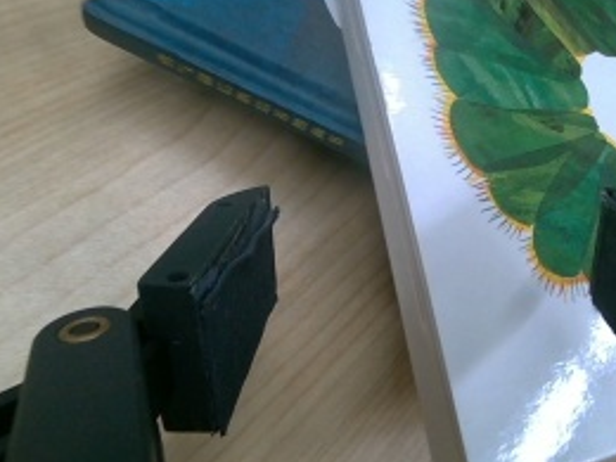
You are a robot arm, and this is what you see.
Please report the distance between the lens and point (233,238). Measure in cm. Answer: About 8.3 cm.
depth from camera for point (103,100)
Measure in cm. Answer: About 14.5 cm.
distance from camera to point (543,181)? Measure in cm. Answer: About 11.5 cm.
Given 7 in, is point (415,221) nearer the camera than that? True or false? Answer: True.
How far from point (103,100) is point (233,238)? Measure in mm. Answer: About 84 mm.
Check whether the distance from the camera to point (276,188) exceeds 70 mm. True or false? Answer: True.
